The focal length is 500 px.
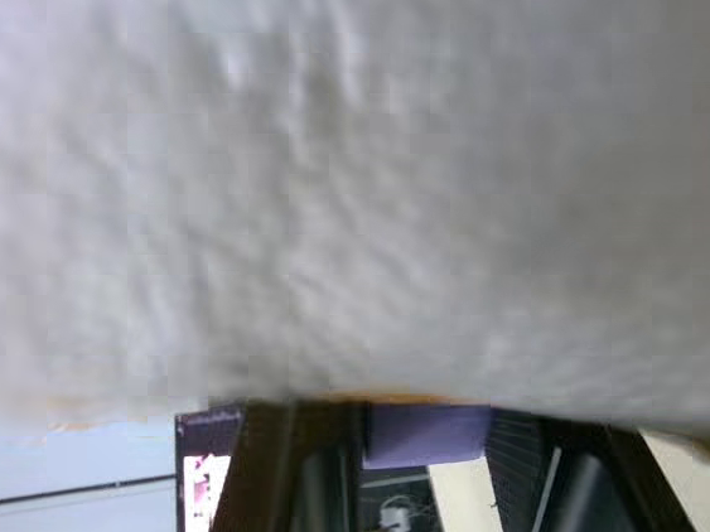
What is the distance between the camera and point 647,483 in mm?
56

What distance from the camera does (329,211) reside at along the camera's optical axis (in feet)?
0.16

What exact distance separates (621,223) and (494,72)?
0.062 feet

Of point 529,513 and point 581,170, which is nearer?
point 581,170

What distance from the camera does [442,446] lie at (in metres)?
0.08

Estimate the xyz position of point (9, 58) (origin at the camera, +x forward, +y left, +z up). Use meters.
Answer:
(0.041, 0.029, 0.017)

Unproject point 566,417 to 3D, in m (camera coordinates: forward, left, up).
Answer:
(0.062, -0.027, -0.019)

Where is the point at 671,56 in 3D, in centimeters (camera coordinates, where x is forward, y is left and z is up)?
(4.0, -2.6, 1.8)

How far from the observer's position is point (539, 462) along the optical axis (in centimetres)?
6.5

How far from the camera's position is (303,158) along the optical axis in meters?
0.05

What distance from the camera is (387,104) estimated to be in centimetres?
4.4

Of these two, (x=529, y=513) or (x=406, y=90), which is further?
(x=529, y=513)

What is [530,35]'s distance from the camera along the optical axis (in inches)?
1.57

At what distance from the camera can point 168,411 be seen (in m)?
0.06

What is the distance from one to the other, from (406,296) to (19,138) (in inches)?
1.52

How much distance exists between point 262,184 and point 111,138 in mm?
14

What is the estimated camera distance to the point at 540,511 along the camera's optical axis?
67 millimetres

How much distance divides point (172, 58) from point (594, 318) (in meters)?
0.05

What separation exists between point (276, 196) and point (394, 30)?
0.02 m

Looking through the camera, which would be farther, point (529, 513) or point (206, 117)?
point (529, 513)
